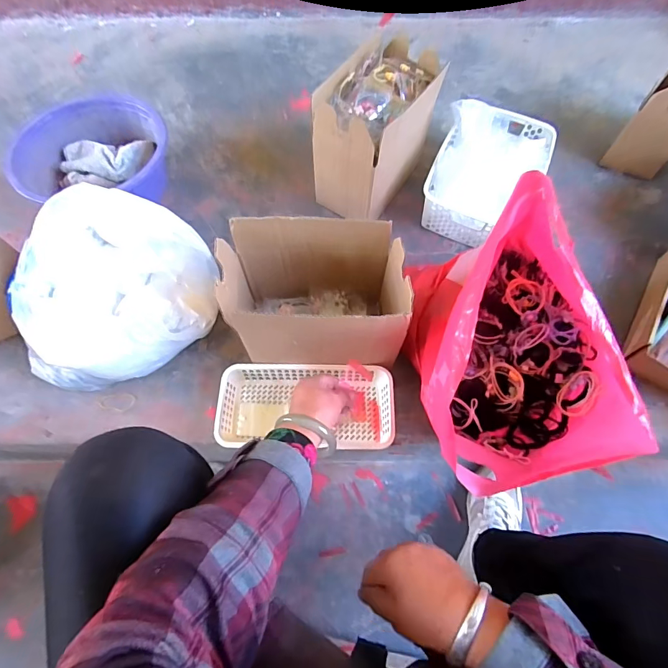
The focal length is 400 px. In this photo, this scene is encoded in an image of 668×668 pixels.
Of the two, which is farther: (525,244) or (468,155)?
(468,155)

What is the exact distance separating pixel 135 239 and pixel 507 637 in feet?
2.27

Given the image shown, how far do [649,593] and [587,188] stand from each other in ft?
2.67

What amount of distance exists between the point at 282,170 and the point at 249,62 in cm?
41.5

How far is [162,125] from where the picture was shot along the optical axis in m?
0.78

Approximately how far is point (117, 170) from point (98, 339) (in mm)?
388

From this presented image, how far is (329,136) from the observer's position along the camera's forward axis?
661 millimetres

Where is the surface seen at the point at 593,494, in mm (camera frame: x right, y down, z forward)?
(504, 313, 771)

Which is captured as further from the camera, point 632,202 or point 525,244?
point 632,202

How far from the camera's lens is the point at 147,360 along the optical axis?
2.007 ft

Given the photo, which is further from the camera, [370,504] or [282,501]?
[370,504]

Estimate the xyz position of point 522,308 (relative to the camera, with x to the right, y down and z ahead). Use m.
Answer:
(0.285, -0.038, 0.600)

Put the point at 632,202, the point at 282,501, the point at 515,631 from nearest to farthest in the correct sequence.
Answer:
1. the point at 515,631
2. the point at 282,501
3. the point at 632,202

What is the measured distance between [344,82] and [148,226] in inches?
16.31

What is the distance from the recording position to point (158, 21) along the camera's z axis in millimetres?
1134

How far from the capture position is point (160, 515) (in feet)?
1.20

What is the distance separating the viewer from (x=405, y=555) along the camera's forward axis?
0.35m

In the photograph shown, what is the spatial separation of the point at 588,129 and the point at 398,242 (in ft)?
2.69

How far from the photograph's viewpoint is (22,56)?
1.06 meters

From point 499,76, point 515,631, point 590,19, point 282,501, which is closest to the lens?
point 515,631

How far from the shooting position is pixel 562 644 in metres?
0.28

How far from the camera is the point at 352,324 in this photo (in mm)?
485

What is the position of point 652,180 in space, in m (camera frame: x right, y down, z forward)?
(0.696, -0.337, 0.865)
